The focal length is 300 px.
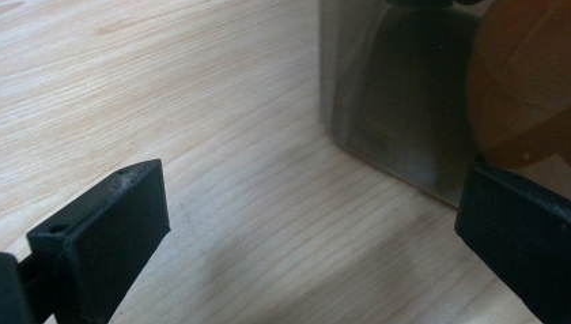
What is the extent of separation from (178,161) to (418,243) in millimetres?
111

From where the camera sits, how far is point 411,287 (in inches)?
4.46

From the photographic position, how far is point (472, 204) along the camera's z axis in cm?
7.9

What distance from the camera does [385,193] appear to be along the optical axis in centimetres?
13.0

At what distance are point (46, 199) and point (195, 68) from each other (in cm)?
9.5

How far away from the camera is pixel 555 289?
60 mm

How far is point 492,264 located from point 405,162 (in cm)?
5.4

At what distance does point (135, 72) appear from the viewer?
162mm

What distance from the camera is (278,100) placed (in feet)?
0.50

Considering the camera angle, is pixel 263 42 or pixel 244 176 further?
pixel 263 42

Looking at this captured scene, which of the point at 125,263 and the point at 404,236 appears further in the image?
the point at 404,236

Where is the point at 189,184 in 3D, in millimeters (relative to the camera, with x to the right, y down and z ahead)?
(-43, 10, 133)

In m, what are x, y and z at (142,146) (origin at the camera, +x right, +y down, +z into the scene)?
(-0.069, -0.008, 0.142)

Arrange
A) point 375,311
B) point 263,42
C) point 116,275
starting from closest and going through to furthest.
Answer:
1. point 116,275
2. point 375,311
3. point 263,42

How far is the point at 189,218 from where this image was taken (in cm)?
12.5

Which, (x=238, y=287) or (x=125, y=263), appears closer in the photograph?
(x=125, y=263)

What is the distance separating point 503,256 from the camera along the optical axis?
71mm

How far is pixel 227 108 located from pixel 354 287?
102mm

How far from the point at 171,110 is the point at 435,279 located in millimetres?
142

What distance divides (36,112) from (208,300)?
0.437ft

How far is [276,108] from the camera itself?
0.15 m

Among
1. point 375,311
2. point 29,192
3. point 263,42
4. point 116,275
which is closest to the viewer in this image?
point 116,275

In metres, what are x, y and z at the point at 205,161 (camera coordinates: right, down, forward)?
(-0.037, 0.000, 0.138)
